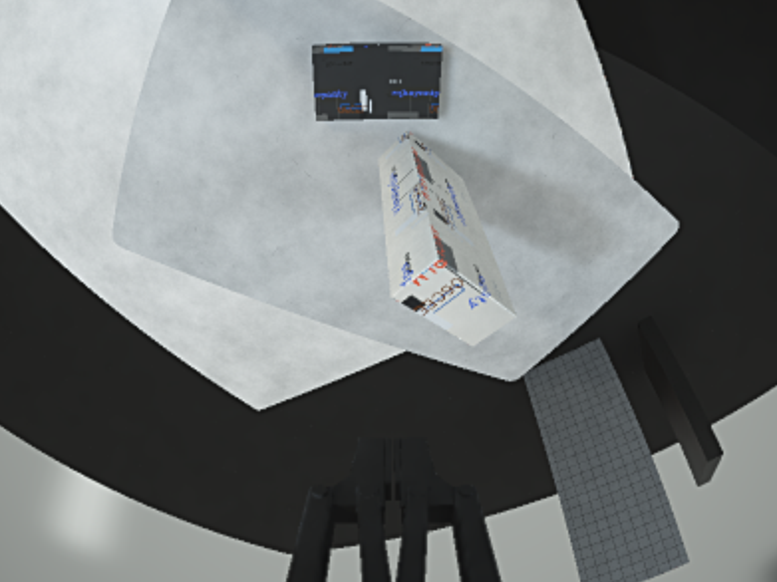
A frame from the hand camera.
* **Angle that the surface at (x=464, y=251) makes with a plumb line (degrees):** 0 deg
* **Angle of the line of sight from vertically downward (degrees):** 44 deg
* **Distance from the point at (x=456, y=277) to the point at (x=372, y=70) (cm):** 21 centimetres
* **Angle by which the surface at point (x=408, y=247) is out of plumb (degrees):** 0 deg
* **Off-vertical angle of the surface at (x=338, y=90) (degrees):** 90 deg
